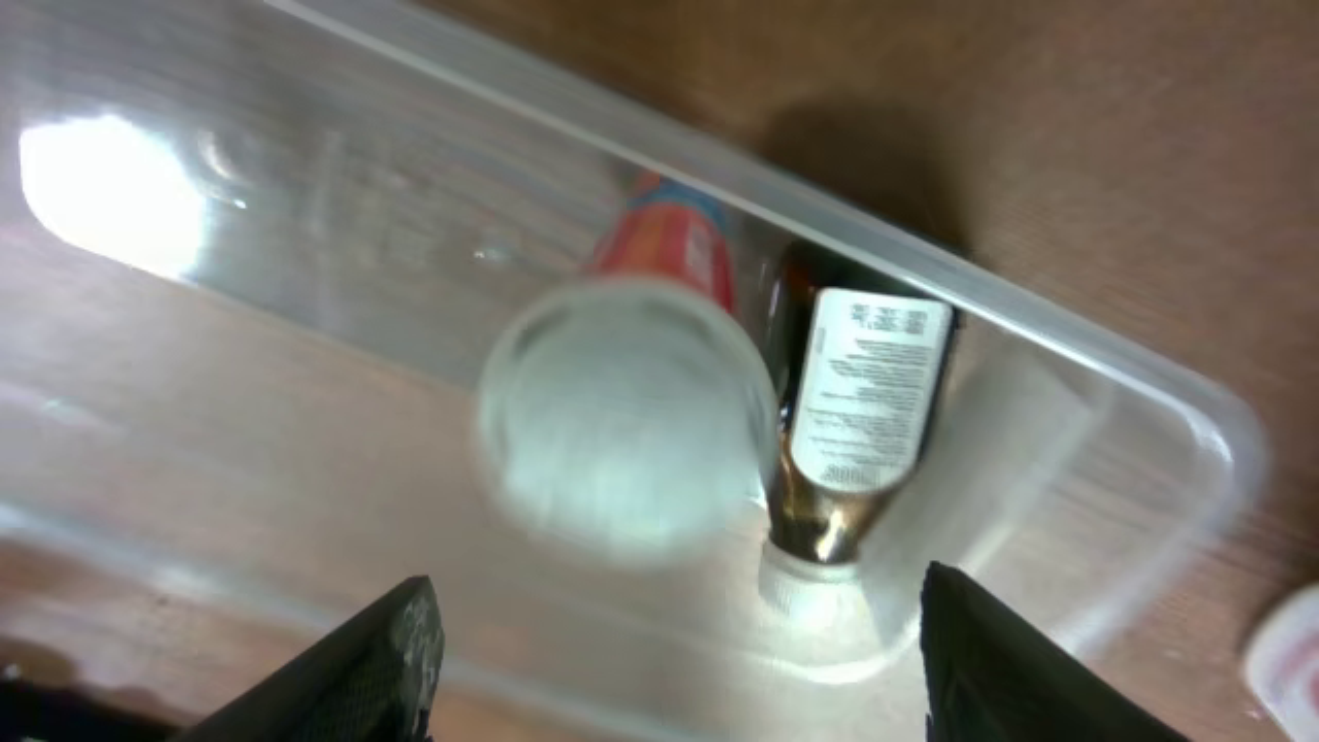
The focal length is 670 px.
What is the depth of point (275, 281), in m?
0.225
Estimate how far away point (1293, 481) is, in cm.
23.2
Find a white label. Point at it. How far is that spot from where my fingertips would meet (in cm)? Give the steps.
Where the fingertips would meet: pixel (652, 614), depth: about 9.5 cm
White label: pixel (876, 332), depth: about 17.3 cm
Forward = object depth - fingertip depth = 17.3 - 9.5 = 7.8 cm
Right of the fingertips: about 5.8 cm
Down from the fingertips: about -4.4 cm
Distance = sqrt(forward^2 + right^2 + down^2) = sqrt(7.8^2 + 5.8^2 + (-4.4)^2) = 10.7 cm
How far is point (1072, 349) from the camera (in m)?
0.215
